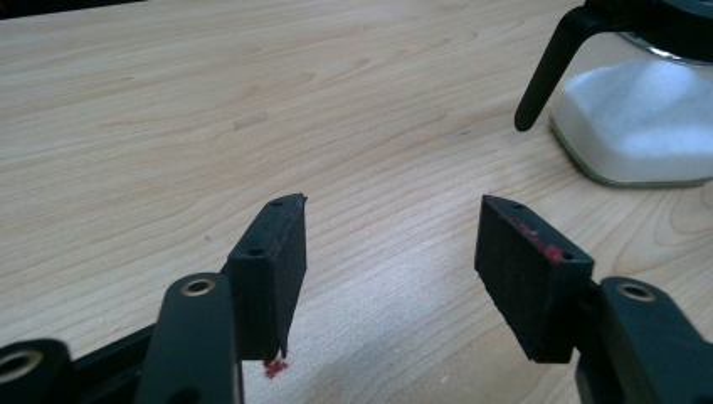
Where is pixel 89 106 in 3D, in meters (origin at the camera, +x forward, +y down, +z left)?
(0.234, -0.062, 0.173)

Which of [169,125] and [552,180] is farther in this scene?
[169,125]

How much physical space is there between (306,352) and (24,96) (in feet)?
0.869

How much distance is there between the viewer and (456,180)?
189mm

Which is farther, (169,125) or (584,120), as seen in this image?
(169,125)

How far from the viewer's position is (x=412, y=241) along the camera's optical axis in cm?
16.1

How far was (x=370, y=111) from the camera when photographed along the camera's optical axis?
0.770 ft

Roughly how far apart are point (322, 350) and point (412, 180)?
0.097 metres

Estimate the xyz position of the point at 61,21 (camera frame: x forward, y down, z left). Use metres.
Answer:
(0.335, -0.168, 0.273)

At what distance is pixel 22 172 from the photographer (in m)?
0.189

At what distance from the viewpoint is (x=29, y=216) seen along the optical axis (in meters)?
0.168

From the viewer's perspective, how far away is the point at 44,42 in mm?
302

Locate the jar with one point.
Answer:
(646,127)

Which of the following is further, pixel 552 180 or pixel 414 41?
pixel 414 41

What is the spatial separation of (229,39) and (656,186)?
1.053ft

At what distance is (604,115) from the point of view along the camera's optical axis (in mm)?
183

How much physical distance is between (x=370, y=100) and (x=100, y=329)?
191 millimetres

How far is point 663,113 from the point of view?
175 millimetres
